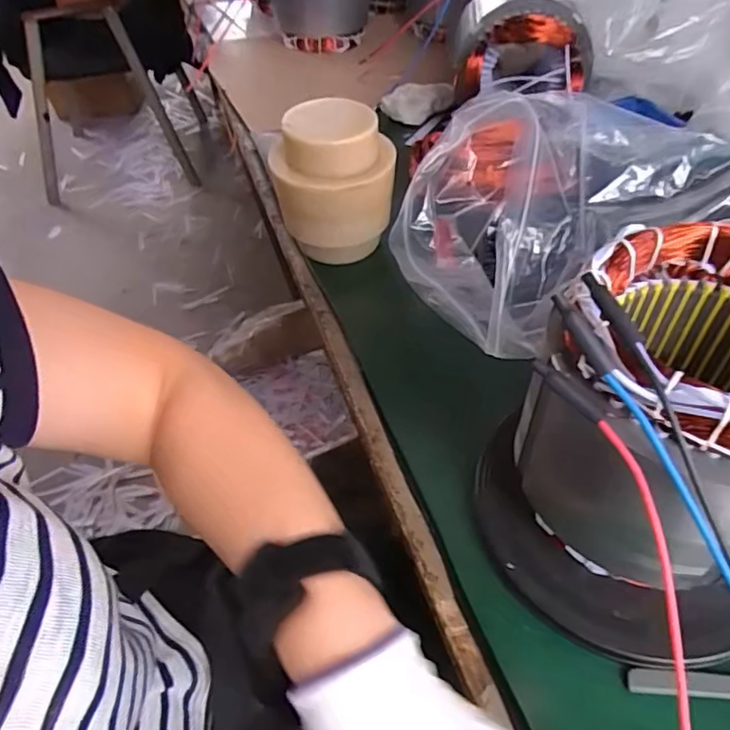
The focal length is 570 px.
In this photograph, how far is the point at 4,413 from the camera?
246 mm

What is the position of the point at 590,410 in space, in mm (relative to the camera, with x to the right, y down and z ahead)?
(98, 20, 244)

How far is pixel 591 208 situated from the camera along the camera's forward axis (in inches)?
18.54

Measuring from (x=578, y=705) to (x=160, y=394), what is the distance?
0.283 metres

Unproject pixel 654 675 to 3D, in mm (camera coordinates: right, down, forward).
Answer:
(159, 171, 302)

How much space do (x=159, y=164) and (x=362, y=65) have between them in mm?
1641

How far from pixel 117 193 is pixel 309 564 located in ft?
7.682

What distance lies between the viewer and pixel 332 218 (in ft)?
1.698

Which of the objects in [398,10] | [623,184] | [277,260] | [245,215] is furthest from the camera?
[245,215]

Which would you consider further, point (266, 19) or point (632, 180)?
point (266, 19)

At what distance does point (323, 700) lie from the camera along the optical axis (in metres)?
0.207

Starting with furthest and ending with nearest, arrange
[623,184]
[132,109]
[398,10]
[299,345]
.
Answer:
1. [132,109]
2. [299,345]
3. [398,10]
4. [623,184]

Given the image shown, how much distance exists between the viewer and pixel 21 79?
197.8cm

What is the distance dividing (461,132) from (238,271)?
1.457 metres

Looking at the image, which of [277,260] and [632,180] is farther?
[277,260]

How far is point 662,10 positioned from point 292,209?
520 mm

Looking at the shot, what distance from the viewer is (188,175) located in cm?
225.5

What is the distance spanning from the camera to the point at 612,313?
23.6 centimetres

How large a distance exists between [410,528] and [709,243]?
249 mm

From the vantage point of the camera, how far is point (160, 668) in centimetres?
38.7

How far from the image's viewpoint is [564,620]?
32.4 cm

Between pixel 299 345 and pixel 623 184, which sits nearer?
pixel 623 184

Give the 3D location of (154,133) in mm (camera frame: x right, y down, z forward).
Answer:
(-877, -964, 2451)
